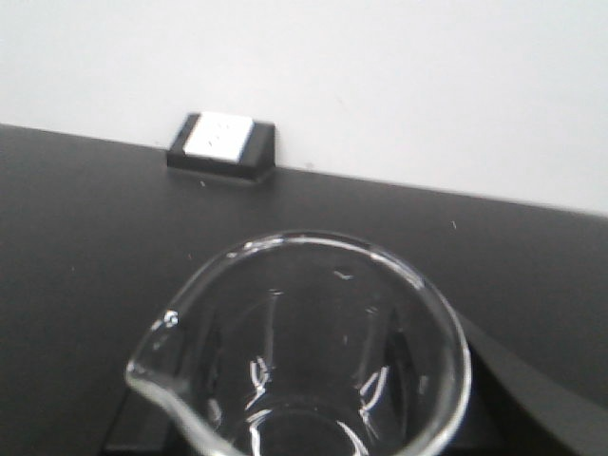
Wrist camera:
- how much farther the spot at pixel 266,81 is than the spot at pixel 111,289 (cm): 29.4
- the spot at pixel 356,155 observed depth (cm): 72.3
- depth reading for the spot at pixel 190,228 (cm): 54.2
- the spot at pixel 397,385 ↔ the spot at pixel 190,228 distance (cm): 46.0
